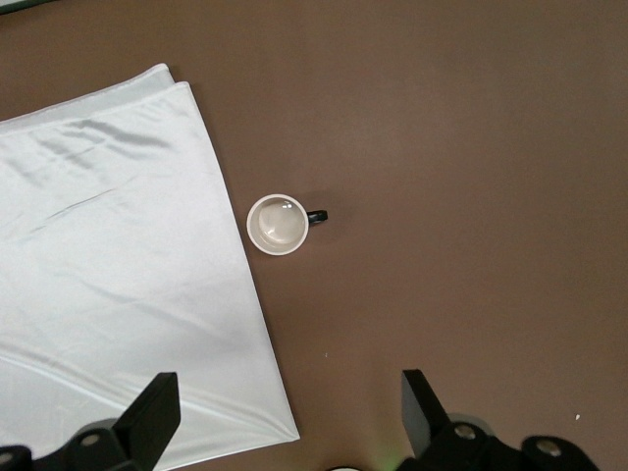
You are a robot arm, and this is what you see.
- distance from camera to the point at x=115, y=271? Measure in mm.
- Around 685 mm.
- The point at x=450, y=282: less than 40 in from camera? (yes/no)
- yes
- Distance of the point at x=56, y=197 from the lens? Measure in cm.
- 66.9 cm.
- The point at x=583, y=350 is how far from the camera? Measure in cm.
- 69.5 cm, roughly.
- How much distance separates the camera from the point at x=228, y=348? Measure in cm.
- About 70.1 cm.
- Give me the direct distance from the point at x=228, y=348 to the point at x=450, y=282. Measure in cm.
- Around 42.5 cm.
